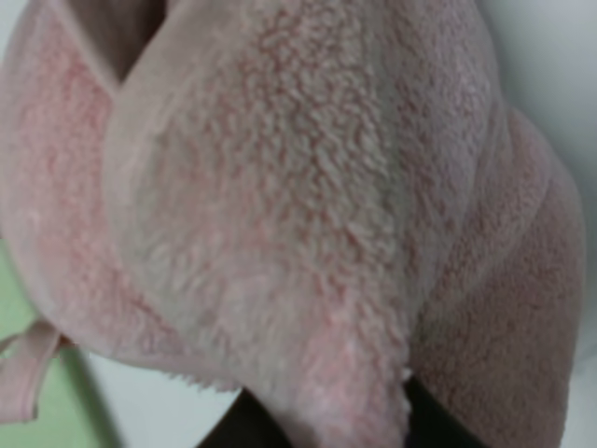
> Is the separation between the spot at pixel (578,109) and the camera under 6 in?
No
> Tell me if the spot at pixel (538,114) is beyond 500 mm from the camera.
No
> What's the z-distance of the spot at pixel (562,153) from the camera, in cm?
26.9 cm
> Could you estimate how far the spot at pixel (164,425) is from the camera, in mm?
295 mm
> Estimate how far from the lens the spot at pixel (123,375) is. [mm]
291 mm
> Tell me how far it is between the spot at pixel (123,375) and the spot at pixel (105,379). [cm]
0.9 cm
